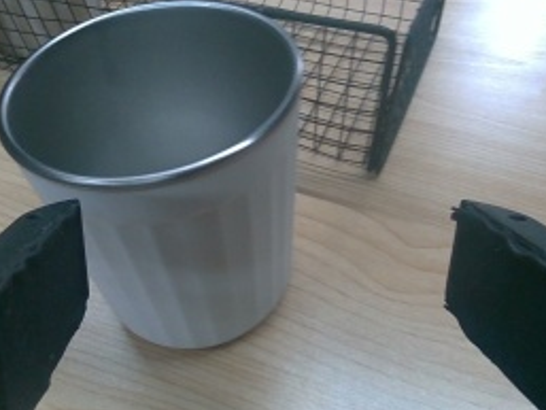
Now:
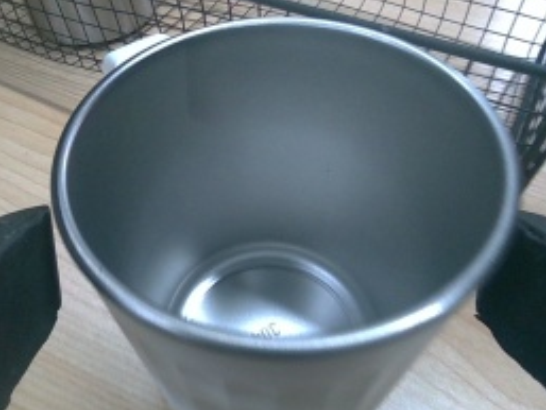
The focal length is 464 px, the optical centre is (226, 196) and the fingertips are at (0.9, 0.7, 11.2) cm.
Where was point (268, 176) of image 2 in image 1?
[174, 126]
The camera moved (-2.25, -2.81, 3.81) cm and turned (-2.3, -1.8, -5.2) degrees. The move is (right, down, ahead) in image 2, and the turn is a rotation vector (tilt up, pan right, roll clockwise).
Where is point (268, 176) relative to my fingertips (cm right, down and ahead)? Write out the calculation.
In image 1: (174, 126)
Lens distortion: small
With the camera's turn undone = (174, 126) rotated by (2.3, 1.8, 5.2) degrees = (196, 103)
Parallax in y = 103 - 176 = -73 px
Pixels from centre = 103 - 196 = -93 px
Depth = (focal length × move down - pixels from centre × move ahead) / parallax = (464 × (-2.81) - (-93) × 3.81) / (-73) = (-1303.84 - (-354.33)) / (-73) = -949.51 / (-73) = 13.0 cm
Right of the camera = (x - centre x) × depth / focal length = (268 - 226) × 13.0 / 464 = 1.2 cm
Down from the camera = (y - centre y) × depth / focal length = (176 - 196) × 13.0 / 464 = -0.6 cm
Offset = (right, down, depth) - fingertips = (1.2, -0.6, 13.0) - (0.9, 0.7, 11.2) = (0.3, -1.3, 1.8) cm
Between the fingers? no
